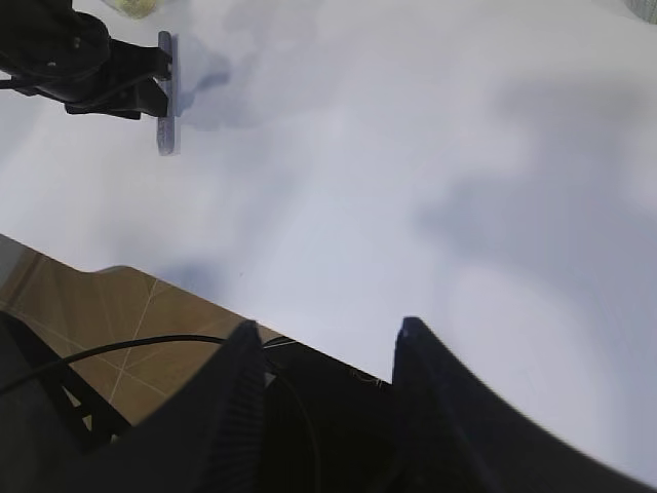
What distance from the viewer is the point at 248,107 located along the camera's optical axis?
1.593ft

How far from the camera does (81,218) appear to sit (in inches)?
20.97

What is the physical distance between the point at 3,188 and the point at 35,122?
8.3cm

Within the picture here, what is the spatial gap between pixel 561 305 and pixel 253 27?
1.234 ft

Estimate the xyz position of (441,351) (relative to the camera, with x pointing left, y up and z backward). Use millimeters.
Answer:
(-22, -24, -98)

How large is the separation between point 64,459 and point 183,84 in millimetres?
411

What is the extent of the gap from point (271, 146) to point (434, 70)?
0.160 metres

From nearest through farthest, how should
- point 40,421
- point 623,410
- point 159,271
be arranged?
point 623,410, point 159,271, point 40,421

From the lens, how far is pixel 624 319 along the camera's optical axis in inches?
13.86

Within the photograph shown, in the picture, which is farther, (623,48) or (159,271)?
(159,271)

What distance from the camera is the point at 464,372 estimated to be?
9.1 cm

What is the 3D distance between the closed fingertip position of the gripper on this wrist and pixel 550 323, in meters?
0.297

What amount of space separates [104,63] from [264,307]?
230 mm

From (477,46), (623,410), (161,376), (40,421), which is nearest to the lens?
(623,410)

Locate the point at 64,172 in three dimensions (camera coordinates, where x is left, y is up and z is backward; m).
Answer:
(0.290, 0.060, -0.552)

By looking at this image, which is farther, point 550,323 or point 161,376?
point 161,376

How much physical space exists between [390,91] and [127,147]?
0.280 m

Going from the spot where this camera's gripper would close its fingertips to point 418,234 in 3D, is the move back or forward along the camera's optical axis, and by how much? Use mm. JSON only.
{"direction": "forward", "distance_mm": 289}

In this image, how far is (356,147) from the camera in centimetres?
44.1

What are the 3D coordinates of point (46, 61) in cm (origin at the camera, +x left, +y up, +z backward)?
(18.4, 10.8, -32.9)

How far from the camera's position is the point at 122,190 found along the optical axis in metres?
0.521

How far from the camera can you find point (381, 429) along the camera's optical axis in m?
0.744

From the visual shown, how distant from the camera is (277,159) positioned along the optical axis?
0.465 metres

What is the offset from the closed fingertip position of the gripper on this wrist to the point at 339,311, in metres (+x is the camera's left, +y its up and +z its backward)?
(-0.008, -0.045, -0.300)

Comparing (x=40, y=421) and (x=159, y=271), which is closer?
(x=159, y=271)

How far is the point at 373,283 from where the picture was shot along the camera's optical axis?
416 millimetres

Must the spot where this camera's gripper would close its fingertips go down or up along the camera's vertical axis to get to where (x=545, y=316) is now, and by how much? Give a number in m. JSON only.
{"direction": "down", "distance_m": 0.040}
